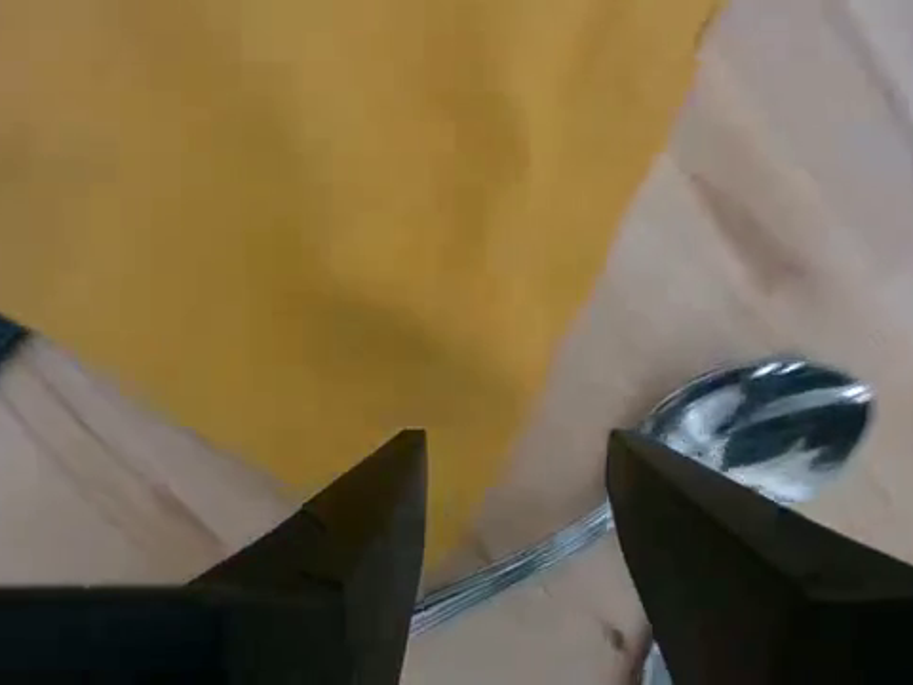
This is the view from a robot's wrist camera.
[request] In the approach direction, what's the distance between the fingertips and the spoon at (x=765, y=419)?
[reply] 0.032 m
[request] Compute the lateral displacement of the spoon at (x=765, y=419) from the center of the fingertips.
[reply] 0.062 m right
